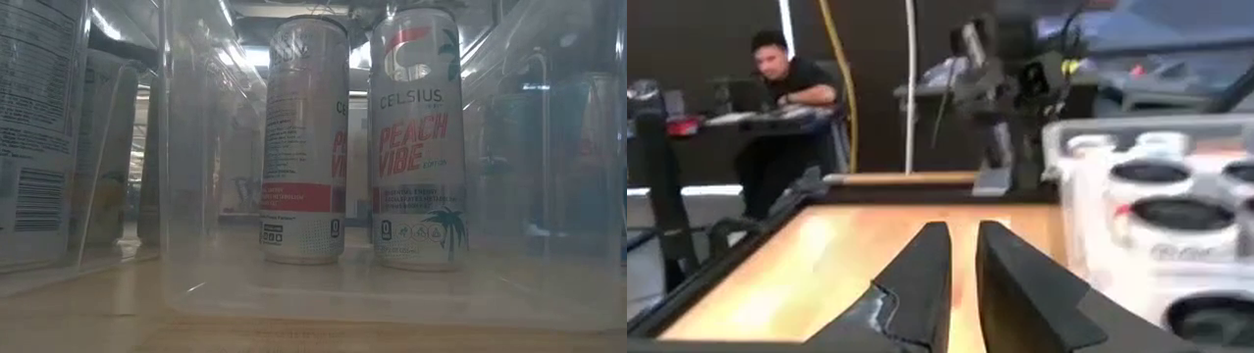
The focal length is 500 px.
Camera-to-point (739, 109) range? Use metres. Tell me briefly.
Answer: Approximately 2.38 metres.
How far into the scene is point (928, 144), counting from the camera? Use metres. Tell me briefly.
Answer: 1.18 metres from the camera.
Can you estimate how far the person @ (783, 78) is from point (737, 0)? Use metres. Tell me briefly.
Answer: My estimate is 0.62 metres.
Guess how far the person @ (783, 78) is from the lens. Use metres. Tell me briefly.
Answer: That's 2.89 metres.
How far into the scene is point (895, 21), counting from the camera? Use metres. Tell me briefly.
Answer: About 2.88 metres from the camera.
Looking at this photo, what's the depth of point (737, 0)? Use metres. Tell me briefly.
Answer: I'd estimate 2.99 metres.
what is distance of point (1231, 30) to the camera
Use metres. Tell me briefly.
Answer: I'd say 3.13 metres.
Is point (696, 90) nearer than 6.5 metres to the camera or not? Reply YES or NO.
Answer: YES.
